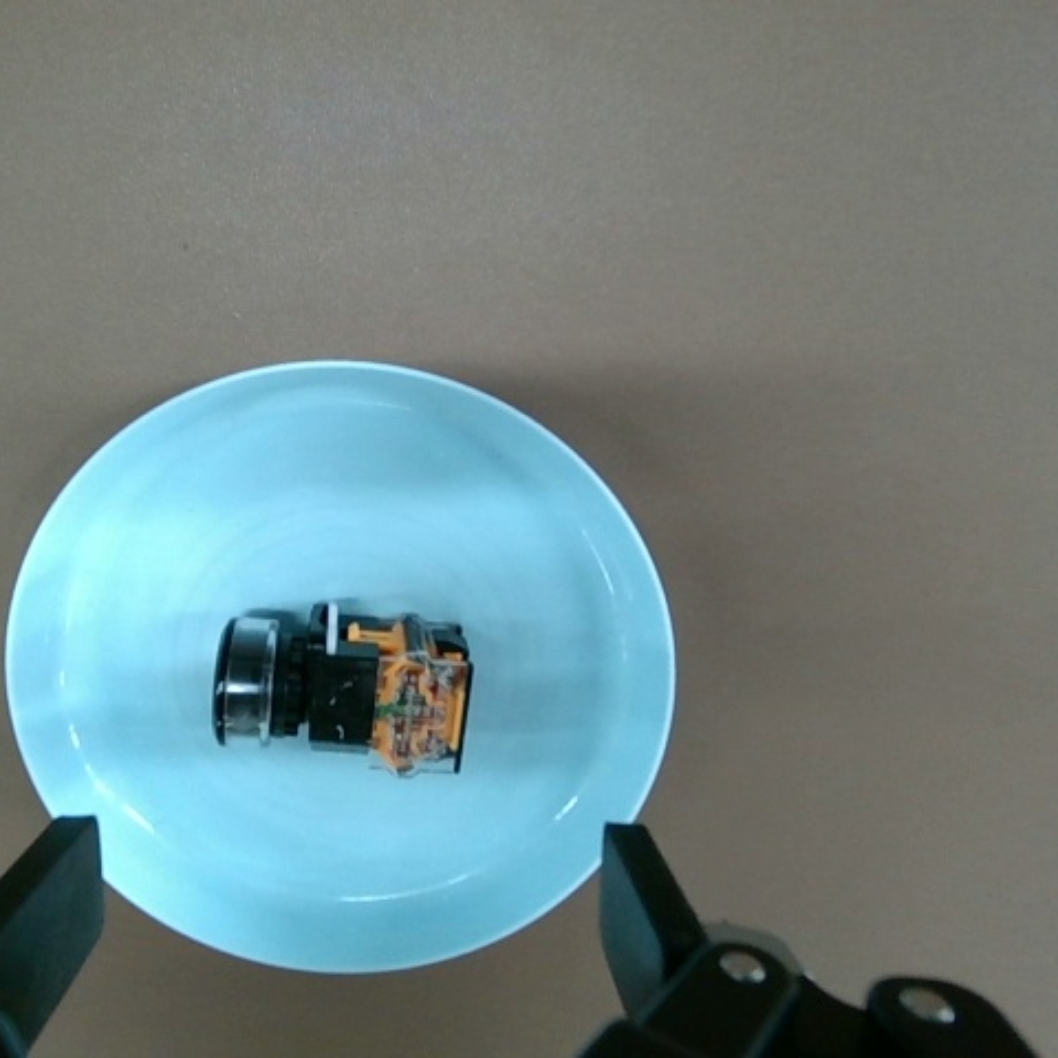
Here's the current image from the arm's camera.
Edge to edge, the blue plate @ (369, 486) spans 18 centimeters.
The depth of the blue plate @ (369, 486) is 24 centimeters.
